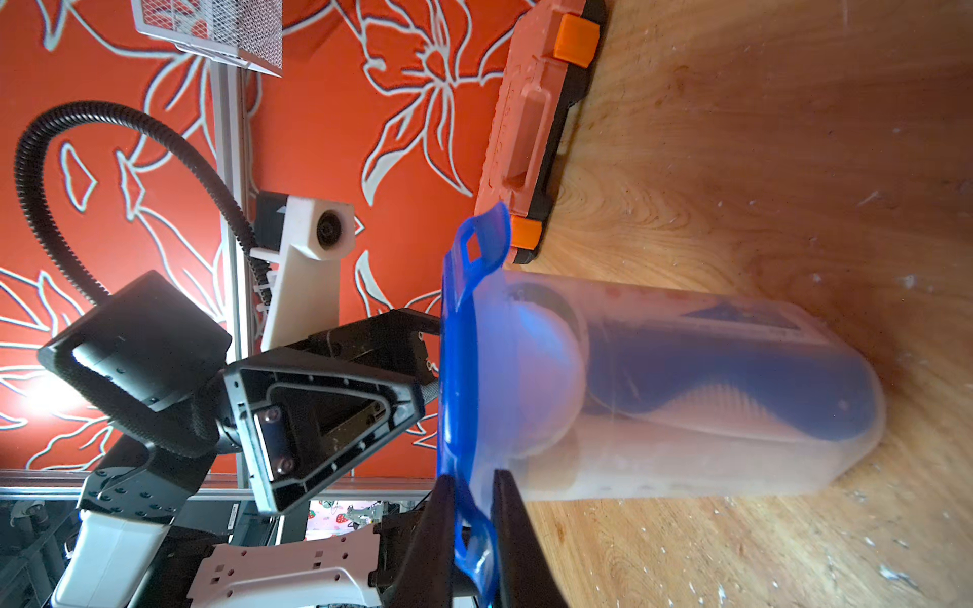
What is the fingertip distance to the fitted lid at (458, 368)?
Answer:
3.2 cm.
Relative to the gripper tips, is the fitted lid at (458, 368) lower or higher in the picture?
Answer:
Higher.
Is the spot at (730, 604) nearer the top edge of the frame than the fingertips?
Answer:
No.
